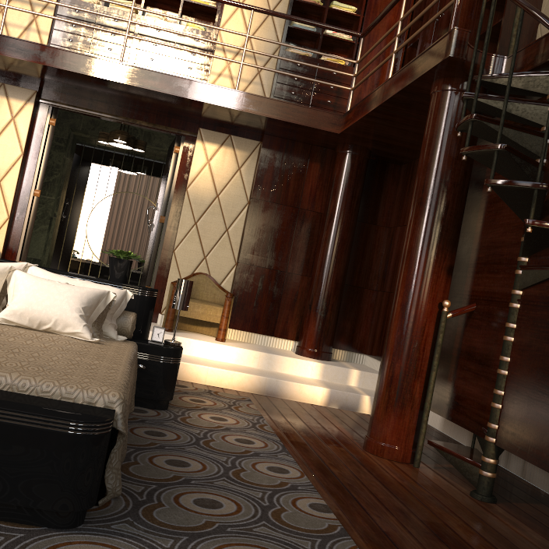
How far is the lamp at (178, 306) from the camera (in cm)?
407.6
